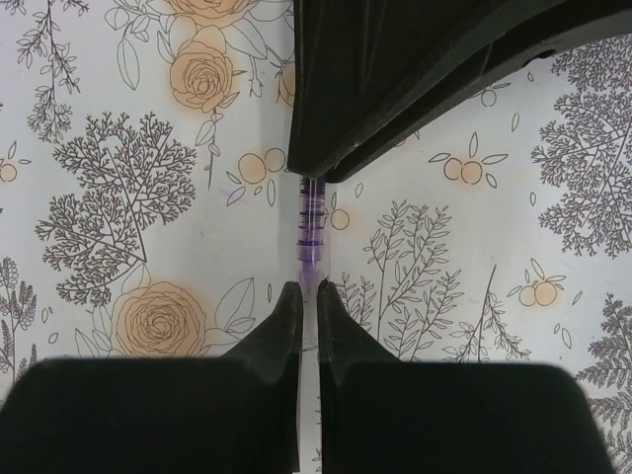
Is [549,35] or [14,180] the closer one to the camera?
[549,35]

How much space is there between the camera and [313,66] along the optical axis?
0.123 m

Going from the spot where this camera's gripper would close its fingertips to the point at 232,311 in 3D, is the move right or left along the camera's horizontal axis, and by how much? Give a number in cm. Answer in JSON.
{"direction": "left", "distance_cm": 3.4}

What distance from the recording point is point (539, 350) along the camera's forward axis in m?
0.166

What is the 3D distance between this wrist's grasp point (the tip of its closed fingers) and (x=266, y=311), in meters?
0.027

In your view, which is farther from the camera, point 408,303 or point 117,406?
point 408,303

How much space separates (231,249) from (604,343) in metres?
0.166

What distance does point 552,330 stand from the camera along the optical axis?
0.166 metres

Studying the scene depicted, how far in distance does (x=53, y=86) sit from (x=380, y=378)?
0.186 metres

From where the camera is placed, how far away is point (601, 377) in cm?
16.7

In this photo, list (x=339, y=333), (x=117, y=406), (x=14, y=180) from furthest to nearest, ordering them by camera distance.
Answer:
(x=14, y=180), (x=339, y=333), (x=117, y=406)

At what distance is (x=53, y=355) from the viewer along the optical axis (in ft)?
0.540

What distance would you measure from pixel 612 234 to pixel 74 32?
241mm

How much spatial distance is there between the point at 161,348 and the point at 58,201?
0.246ft

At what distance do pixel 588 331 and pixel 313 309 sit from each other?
12.4cm

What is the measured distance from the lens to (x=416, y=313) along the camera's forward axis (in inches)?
6.49

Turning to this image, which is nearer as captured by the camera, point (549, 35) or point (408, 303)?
point (549, 35)

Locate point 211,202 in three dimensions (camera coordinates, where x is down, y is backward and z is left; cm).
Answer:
(-1.6, -16.2, 4.4)

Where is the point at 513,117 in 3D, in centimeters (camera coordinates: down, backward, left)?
(-5.2, -16.1, -8.2)

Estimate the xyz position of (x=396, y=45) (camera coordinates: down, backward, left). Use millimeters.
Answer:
(-54, -106, -22)

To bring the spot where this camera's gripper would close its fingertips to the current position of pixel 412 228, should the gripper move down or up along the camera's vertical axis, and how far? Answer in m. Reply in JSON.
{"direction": "up", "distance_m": 0.024}

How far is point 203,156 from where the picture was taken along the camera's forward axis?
16.1 cm

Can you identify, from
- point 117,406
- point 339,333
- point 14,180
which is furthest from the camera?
point 14,180

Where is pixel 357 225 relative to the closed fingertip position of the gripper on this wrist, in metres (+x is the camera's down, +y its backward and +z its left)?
(-0.026, -0.013, -0.019)

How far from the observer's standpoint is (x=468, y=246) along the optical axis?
0.164m

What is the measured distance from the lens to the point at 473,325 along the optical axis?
0.543ft
